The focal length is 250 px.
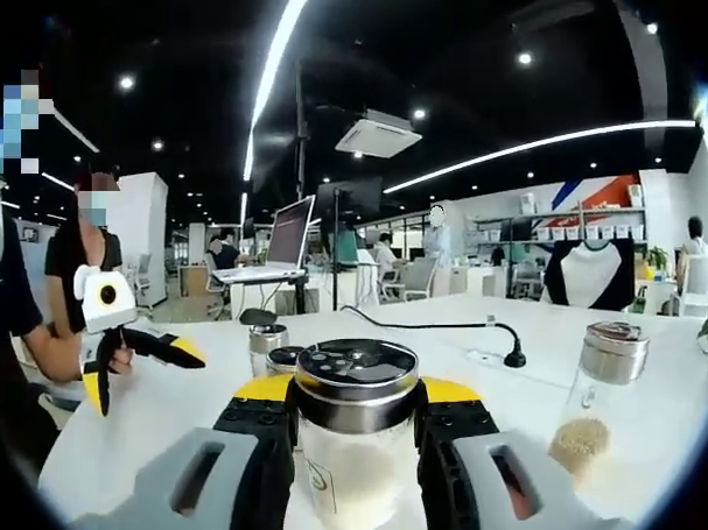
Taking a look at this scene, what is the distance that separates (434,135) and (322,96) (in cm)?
191.2

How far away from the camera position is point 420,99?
257.3 cm

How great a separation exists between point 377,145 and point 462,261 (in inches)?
87.80

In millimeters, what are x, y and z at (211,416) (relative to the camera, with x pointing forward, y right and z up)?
(191, -151, -159)

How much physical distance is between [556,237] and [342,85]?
14.285 feet

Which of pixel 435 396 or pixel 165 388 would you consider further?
pixel 165 388

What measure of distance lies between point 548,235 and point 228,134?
5.954 m

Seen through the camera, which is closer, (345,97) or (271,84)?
(271,84)

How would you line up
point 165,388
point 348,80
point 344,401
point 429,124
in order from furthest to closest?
1. point 429,124
2. point 348,80
3. point 165,388
4. point 344,401

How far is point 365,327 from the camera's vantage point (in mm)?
559

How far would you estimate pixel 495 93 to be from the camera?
214.1cm

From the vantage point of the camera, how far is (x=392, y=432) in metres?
0.085

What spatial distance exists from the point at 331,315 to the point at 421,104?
3.166 m

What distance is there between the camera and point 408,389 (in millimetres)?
88

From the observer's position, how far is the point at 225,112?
263.2 cm

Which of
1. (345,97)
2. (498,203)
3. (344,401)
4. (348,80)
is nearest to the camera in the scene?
(344,401)

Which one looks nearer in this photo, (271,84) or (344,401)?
(344,401)

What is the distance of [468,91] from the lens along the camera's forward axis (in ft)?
7.353

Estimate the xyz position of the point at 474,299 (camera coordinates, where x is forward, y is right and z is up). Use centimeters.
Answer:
(87.0, 46.5, -13.4)

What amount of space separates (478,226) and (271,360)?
582.4 cm

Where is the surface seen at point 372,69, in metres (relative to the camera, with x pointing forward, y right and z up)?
(2.087, 0.197, 2.170)

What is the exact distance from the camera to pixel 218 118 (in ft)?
8.935

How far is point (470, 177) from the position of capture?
4882 millimetres
